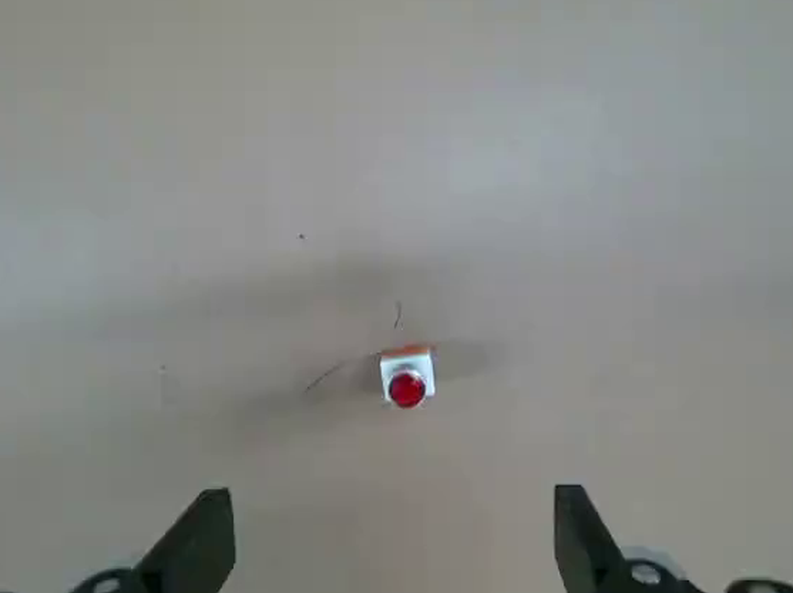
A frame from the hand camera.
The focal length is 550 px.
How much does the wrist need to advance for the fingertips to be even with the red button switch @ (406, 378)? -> The red button switch @ (406, 378) is 8.5 in ahead.
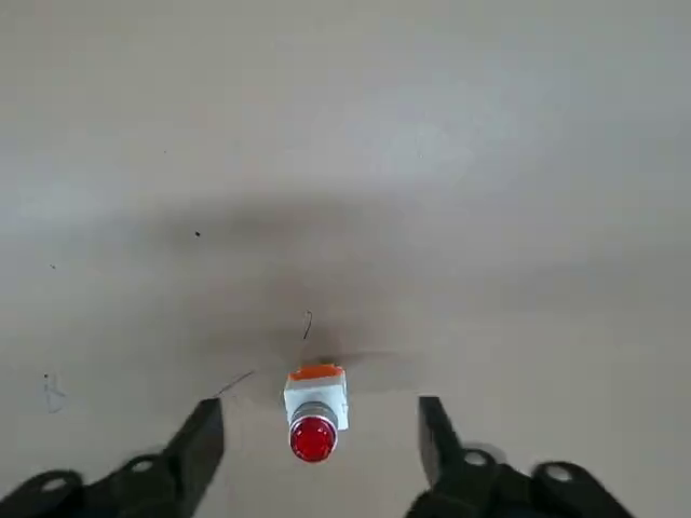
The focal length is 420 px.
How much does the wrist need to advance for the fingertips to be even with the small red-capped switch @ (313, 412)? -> The small red-capped switch @ (313, 412) is 3.0 in ahead.
